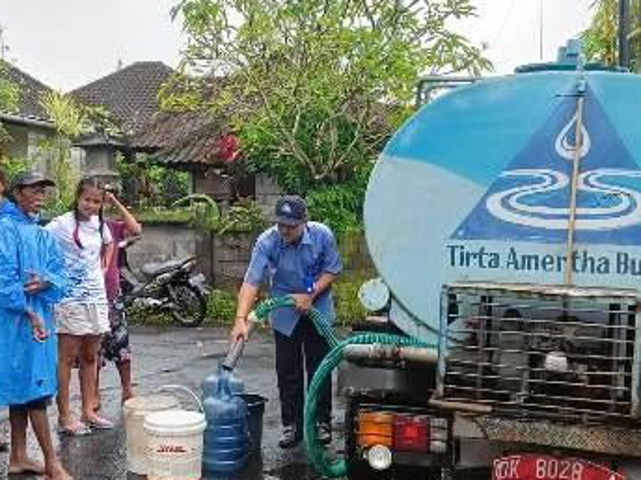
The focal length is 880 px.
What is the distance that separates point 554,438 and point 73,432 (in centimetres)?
375

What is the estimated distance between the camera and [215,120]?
13016 millimetres

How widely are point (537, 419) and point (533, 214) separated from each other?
3.05ft

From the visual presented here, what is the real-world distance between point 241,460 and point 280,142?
7.26 meters

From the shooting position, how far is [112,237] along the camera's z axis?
6.81 metres

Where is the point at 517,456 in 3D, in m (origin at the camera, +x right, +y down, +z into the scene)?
(0.80, 0.89, 3.68)

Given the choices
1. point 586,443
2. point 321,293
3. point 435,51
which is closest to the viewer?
point 586,443

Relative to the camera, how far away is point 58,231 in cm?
611

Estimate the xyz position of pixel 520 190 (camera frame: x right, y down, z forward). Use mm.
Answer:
(913, -227, 4073)

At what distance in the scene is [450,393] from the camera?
3927mm

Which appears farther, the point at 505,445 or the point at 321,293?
the point at 321,293

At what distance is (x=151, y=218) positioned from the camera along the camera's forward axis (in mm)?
12649

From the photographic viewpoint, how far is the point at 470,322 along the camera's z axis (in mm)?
4019

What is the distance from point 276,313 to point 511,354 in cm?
230

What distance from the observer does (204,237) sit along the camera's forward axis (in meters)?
12.5

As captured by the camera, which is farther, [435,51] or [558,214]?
[435,51]

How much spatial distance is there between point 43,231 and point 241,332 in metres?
1.34

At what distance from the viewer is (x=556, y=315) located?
3914mm

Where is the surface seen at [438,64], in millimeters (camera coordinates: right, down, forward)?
(1530, -2288, 11474)

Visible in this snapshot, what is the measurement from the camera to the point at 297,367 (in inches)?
236

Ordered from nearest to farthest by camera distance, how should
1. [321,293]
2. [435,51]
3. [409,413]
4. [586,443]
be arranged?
[586,443] < [409,413] < [321,293] < [435,51]

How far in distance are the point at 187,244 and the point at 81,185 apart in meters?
6.39

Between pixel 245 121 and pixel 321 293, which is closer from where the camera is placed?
pixel 321 293
